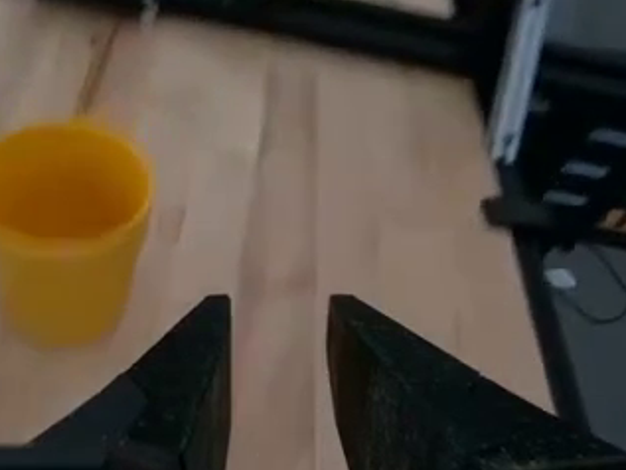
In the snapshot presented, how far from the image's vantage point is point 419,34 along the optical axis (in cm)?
62.5

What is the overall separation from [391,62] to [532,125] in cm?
15.5

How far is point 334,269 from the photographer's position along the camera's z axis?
0.431 m

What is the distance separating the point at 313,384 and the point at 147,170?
155 millimetres

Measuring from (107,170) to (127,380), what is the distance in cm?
27.6

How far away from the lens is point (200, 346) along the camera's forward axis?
8.3cm

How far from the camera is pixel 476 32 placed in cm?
61.0

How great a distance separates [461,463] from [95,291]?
0.275 meters

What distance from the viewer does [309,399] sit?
36.5 cm

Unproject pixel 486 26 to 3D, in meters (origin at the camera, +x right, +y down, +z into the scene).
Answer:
(0.156, -0.190, 0.599)

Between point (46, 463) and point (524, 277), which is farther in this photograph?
point (524, 277)

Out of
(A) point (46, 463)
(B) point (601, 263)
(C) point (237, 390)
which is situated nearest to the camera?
(A) point (46, 463)

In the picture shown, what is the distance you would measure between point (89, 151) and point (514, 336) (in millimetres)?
291

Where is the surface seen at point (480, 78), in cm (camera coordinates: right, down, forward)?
(15.5, -14.8, 62.2)

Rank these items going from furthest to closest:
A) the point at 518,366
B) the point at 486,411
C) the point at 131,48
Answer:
1. the point at 131,48
2. the point at 518,366
3. the point at 486,411

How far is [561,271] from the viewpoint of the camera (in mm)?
1696

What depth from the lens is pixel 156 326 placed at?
366 millimetres

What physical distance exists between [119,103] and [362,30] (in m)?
0.251

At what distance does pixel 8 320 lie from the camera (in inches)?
13.29

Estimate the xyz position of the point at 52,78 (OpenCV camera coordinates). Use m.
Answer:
(-0.206, -0.124, 0.481)

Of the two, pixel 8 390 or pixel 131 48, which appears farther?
pixel 131 48

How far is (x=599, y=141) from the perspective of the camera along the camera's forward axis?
665 mm

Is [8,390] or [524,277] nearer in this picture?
[8,390]
